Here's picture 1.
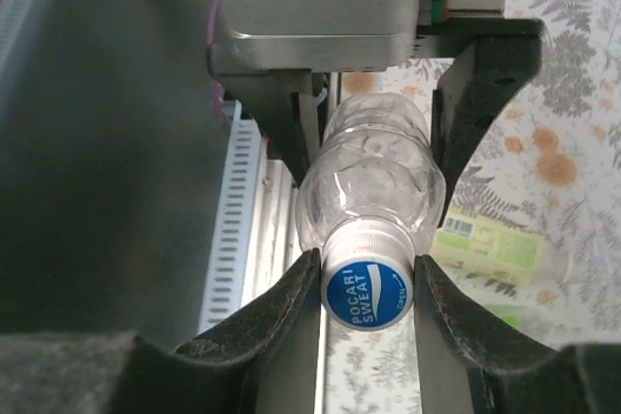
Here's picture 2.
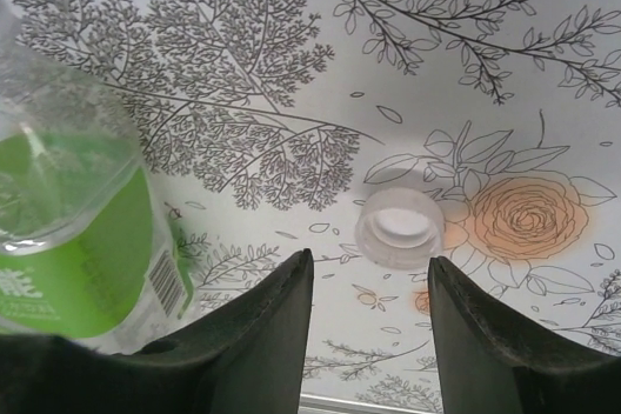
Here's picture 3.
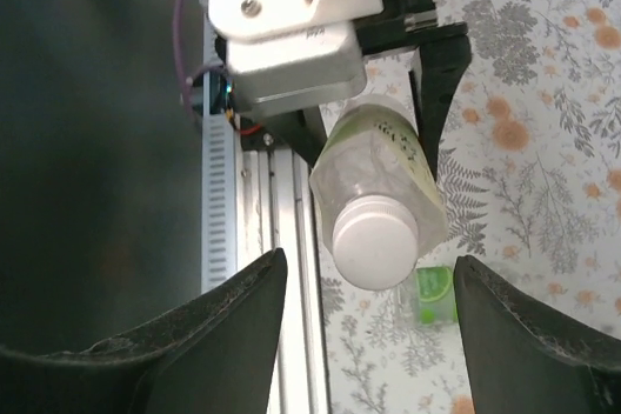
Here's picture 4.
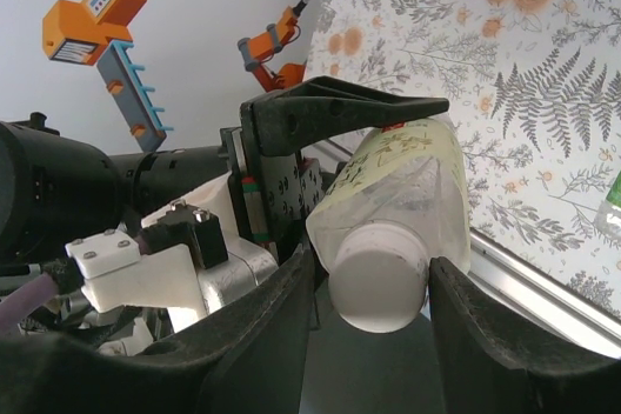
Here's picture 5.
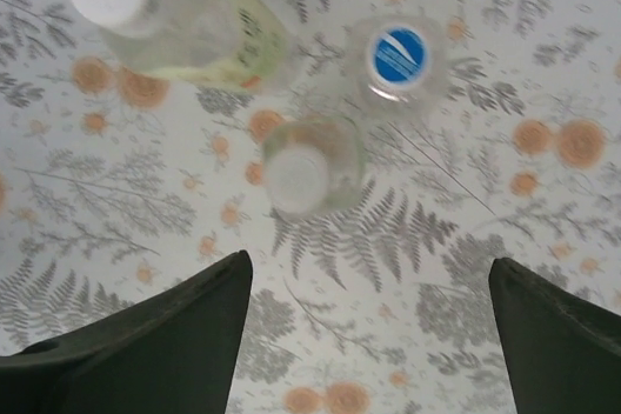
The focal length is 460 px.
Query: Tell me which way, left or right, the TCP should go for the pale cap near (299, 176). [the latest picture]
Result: left
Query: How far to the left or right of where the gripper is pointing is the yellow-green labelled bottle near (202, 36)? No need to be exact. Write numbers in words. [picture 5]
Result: left: seven centimetres
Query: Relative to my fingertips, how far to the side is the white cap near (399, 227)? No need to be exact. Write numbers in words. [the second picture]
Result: right: one centimetre
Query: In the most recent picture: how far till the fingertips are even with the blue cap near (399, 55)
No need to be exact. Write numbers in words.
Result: eleven centimetres
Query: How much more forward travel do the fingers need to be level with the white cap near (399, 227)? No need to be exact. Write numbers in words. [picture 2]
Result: two centimetres
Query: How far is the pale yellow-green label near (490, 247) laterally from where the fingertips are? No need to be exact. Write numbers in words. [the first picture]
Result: right: eleven centimetres
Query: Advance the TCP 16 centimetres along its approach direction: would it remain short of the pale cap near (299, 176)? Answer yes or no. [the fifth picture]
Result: no
